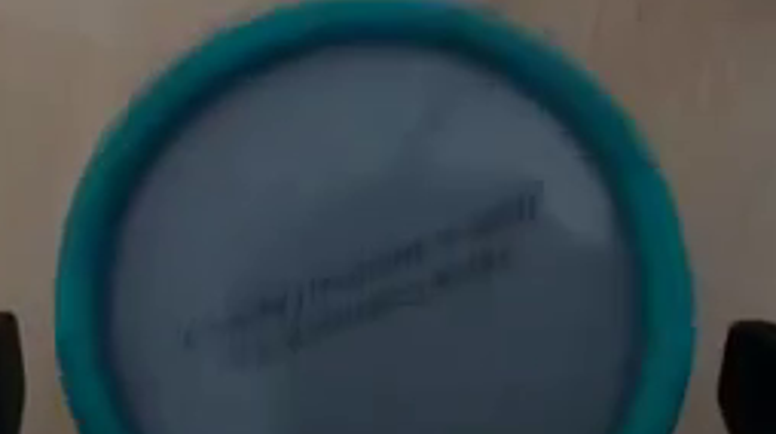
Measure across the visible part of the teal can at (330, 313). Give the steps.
Physical span: about 6.4 cm
Edge pixels: (56, 313), (691, 313)
Span in the image = 691 - 56 = 635 px
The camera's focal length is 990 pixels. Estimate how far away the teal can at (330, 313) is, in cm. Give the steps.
Depth = focal length * physical span / span in the image = 990 * 6.4 / 635 = 10.0 cm
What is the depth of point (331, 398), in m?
0.099
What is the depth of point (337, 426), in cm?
9.9
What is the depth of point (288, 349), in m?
0.100
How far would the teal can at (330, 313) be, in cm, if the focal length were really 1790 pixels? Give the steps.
Depth = focal length * physical span / span in the image = 1790 * 6.4 / 635 = 18.0 cm
